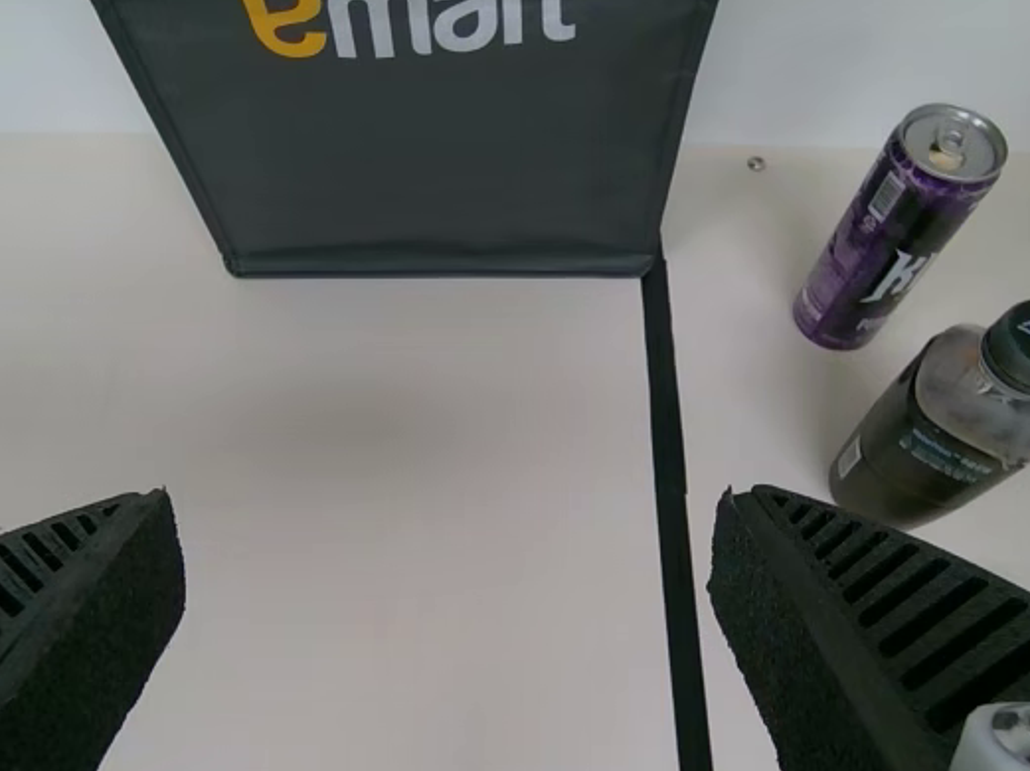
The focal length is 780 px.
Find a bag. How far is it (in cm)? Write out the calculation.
Pixel: (354, 129)
Opposite edges: (159, 131), (681, 131)
Apparent size = 681 − 159 = 522 px
True size ≈ 28.7 cm
Distance = focal length × true size ÷ apparent size = 780 × 28.7 ÷ 522 = 42.9 cm
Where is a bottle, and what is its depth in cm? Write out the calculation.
Pixel: (969, 412)
Opposite edges: (907, 366), (1022, 465)
Apparent size = √((1022 − 907)² + (465 − 366)²) = 152 px
True size ≈ 6.8 cm
Distance = focal length × true size ÷ apparent size = 780 × 6.8 ÷ 152 = 34.9 cm
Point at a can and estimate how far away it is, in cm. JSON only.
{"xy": [944, 159], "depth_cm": 38.9}
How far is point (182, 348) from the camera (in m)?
0.508
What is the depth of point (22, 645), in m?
0.078
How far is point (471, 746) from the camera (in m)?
0.406
